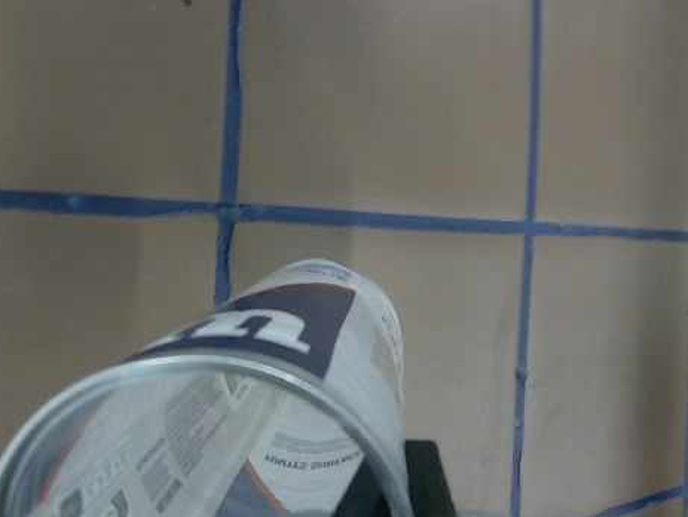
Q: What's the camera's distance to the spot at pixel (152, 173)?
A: about 342 millimeters
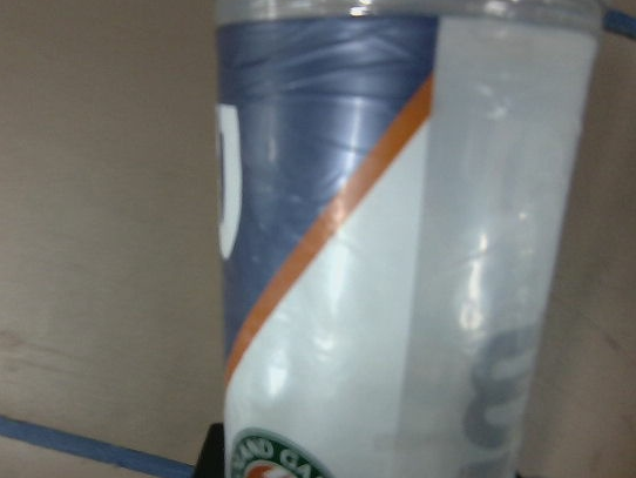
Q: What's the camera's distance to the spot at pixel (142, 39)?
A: about 214 millimeters
